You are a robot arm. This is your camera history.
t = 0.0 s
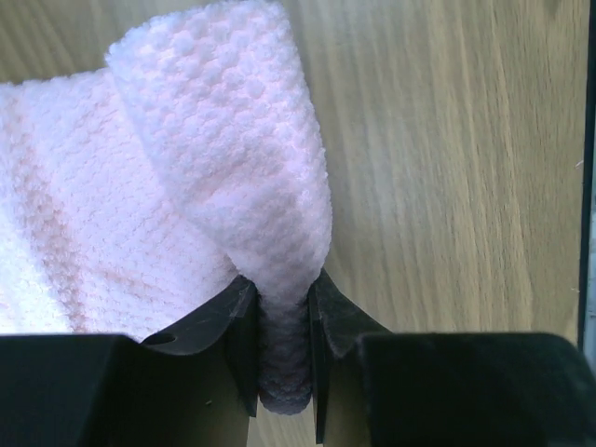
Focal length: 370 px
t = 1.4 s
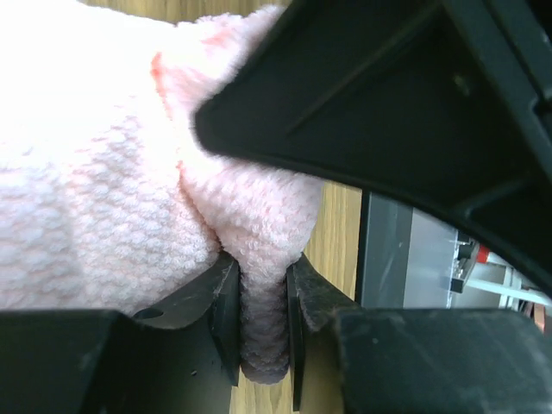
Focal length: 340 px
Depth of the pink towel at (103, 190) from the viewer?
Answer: 98 millimeters.
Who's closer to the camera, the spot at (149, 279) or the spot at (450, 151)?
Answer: The spot at (450, 151).
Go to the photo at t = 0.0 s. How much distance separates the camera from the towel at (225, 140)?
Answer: 108 millimeters.
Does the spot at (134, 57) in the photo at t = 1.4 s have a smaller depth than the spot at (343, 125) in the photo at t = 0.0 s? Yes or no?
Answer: Yes.
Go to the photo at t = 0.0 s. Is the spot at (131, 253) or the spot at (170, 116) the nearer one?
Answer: The spot at (170, 116).
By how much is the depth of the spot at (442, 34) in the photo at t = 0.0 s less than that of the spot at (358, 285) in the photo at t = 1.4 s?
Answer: 156 millimeters.
